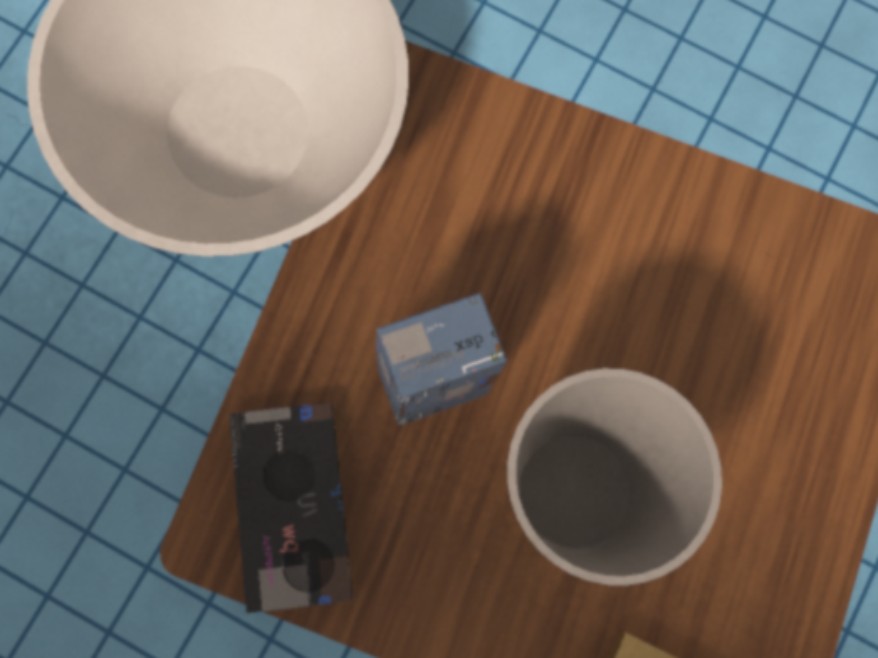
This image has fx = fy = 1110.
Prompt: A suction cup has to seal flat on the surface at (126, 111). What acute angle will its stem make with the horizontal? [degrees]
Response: 39

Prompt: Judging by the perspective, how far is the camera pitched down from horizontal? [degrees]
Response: 77

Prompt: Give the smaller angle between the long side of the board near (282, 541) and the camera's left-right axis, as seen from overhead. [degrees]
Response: 83

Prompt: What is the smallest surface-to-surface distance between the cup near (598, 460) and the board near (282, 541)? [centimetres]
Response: 7.2

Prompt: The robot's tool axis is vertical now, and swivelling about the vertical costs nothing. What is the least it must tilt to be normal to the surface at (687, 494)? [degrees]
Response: 82

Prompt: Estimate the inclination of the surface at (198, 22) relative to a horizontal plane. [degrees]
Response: 51

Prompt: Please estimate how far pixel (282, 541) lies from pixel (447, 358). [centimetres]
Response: 11.7

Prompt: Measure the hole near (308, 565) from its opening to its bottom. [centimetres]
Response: 1.0

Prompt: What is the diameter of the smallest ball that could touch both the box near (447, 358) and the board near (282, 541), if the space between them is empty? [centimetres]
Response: 2.5

